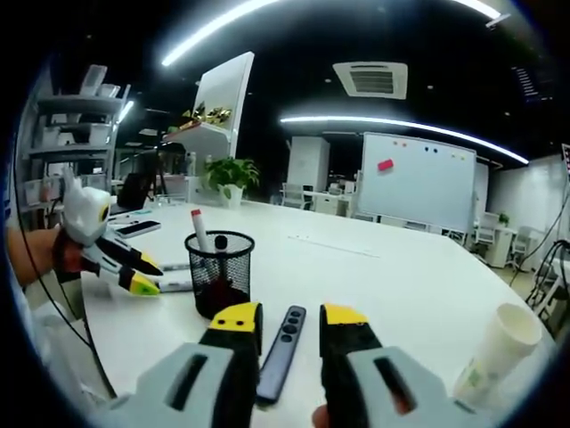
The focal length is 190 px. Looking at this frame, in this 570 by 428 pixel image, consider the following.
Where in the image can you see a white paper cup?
[494,352]

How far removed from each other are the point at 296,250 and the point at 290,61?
8.975ft

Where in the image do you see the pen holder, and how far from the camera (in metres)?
[220,271], 0.184 metres

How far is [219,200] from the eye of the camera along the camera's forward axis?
110.7 cm

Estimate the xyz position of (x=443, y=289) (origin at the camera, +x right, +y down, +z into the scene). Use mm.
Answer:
(324, 161, 284)

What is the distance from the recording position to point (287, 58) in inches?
76.65

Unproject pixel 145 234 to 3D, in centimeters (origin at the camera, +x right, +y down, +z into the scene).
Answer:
(-43.3, 6.0, 42.5)

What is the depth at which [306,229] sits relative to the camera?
28.94 inches

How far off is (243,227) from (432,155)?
1253mm

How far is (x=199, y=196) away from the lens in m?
1.135

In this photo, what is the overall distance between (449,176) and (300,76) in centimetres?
260.5

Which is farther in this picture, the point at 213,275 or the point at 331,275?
the point at 331,275

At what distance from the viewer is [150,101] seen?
8.690ft

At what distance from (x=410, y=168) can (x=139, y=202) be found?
1643 mm

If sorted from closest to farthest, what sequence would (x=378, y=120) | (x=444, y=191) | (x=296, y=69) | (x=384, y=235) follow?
(x=384, y=235)
(x=444, y=191)
(x=296, y=69)
(x=378, y=120)

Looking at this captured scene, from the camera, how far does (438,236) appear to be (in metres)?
0.829

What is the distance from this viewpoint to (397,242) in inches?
25.28

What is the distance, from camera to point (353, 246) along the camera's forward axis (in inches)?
22.27

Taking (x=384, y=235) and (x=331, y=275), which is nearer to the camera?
(x=331, y=275)
